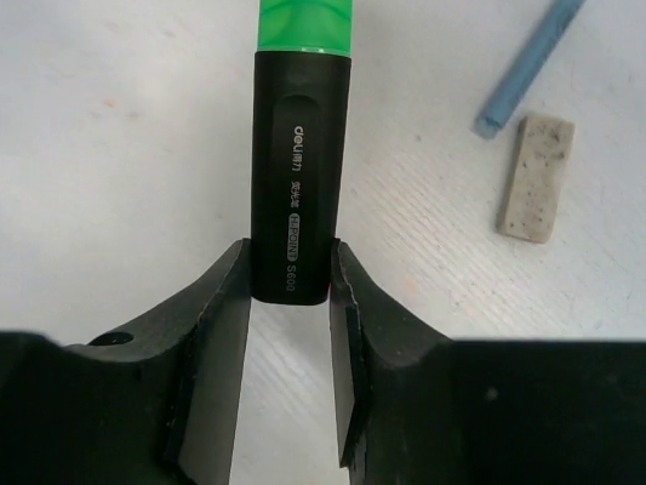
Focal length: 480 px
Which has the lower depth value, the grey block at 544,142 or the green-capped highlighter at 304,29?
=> The green-capped highlighter
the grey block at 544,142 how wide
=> 2.0 cm
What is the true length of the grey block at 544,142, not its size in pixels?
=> 5.3 cm
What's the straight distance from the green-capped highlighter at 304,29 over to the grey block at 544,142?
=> 13.0 cm
